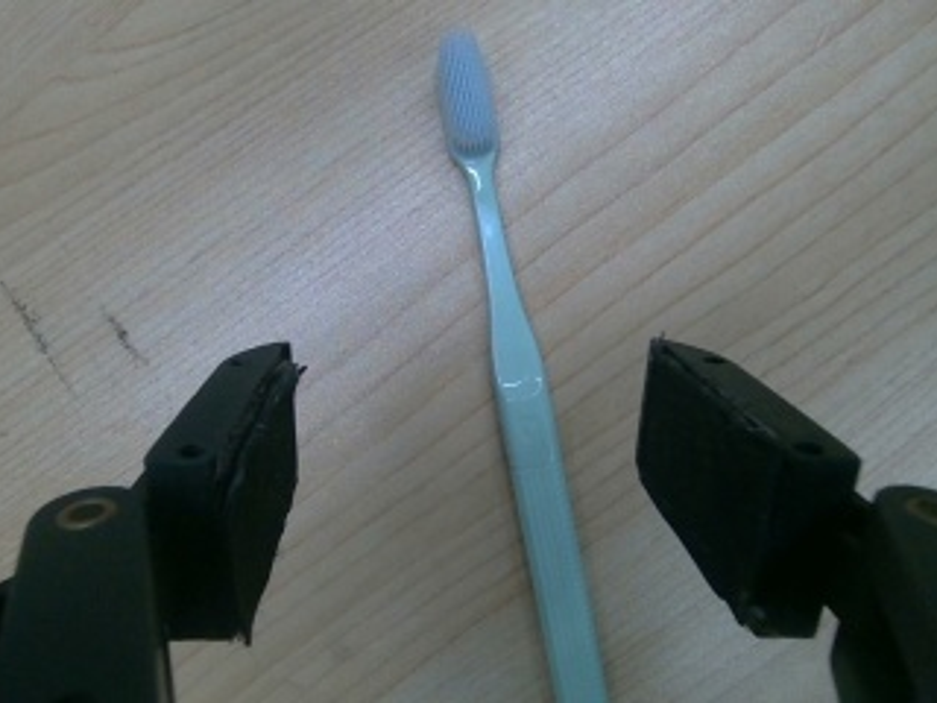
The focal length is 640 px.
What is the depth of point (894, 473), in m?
0.150
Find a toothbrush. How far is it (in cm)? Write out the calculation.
Location: (522, 426)
Edges: (492, 374), (544, 364)
Size in the image = √((544 - 492)² + (374 - 364)²) = 53 px
Physical size ≈ 1.3 cm
Distance from the camera = focal length · physical size / size in the image = 640 · 1.3 / 53 = 15.7 cm
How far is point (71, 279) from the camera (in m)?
0.170
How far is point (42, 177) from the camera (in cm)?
16.9
